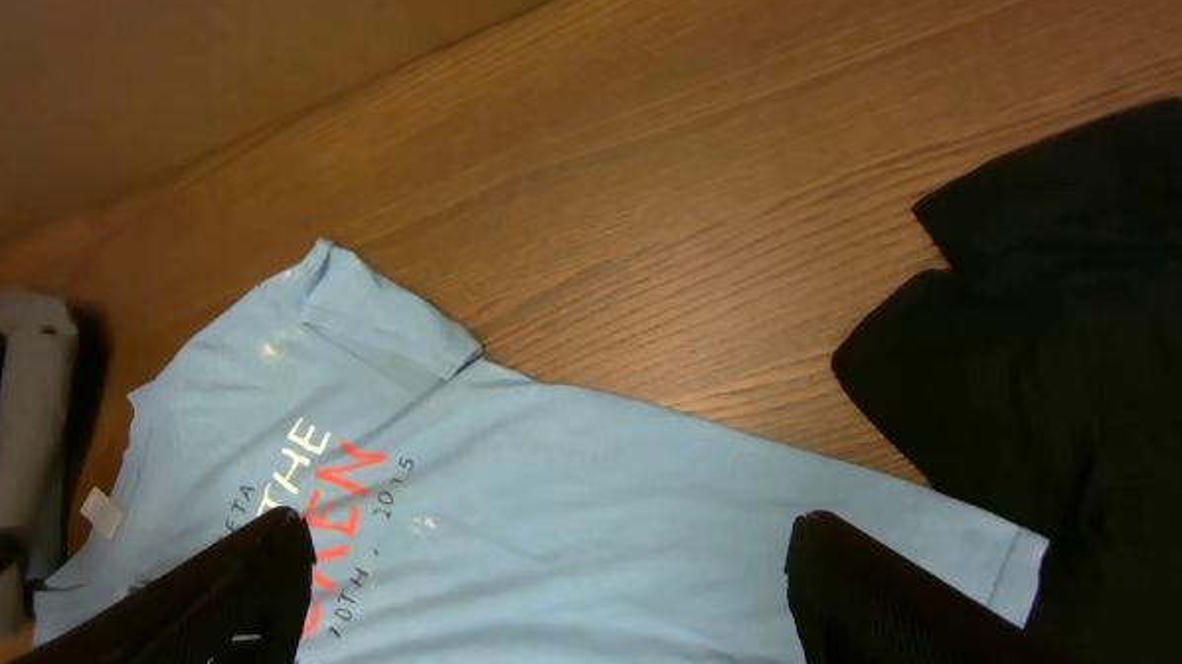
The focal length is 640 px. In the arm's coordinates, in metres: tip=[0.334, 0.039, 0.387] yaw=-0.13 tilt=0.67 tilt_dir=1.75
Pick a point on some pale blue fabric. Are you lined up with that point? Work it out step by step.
Pale blue fabric: at (578, 546)
Going straight down, the gripper lands at: (675, 465)
Gap right in the image ≈ -0.073 m
Gap up in the image ≈ -0.060 m
Image right, in the arm's axes = (cos(yaw), sin(yaw)) = (cos(-0.13), sin(-0.13)) = (0.992, -0.130)
Image up, in the arm's axes = (-sin(yaw), cos(yaw)) = (0.130, 0.992)
Move = gap right · image right + gap up · image up = -0.073 · (0.992, -0.130) + (-0.060) · (0.130, 0.992) = (-0.080, -0.050) m
Target = tip + move = (0.334, 0.039) + (-0.080, -0.050) = (0.254, -0.011) m
Distance to move = √((-0.080)² + (-0.050)²) = 0.094 m
Lined up (within 0.02 m)? 0.094 ≥ 0.02, so no
